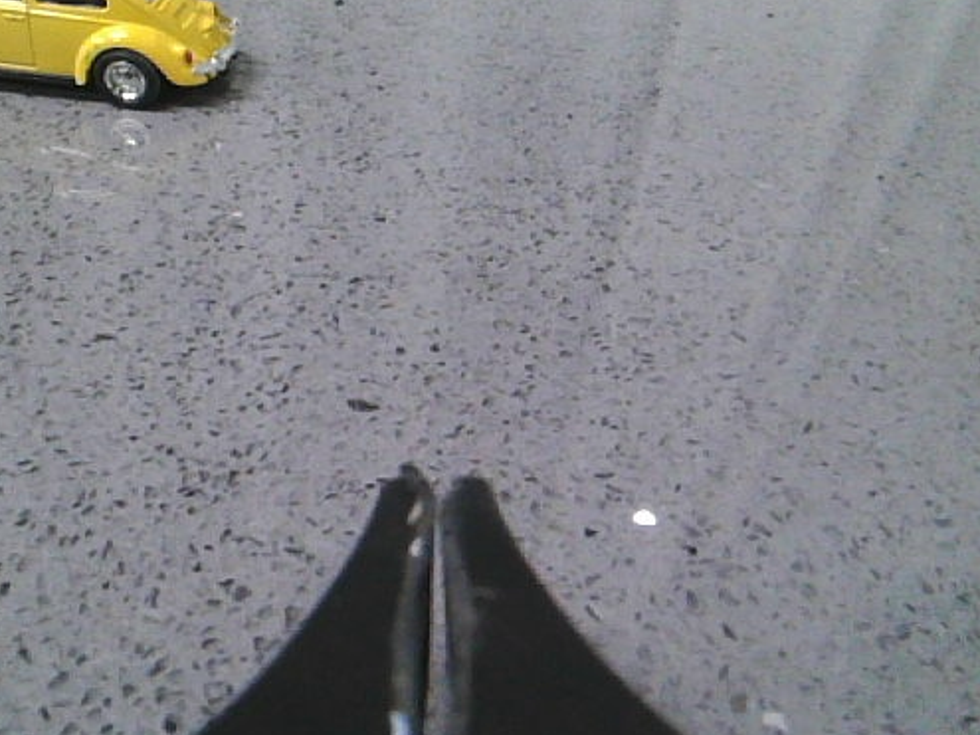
(1) Which horizontal and vertical shift centers the end effector on the yellow beetle at x=30, y=6 (centimeters)? Round it.
Solution: 11 cm to the left, 5 cm up
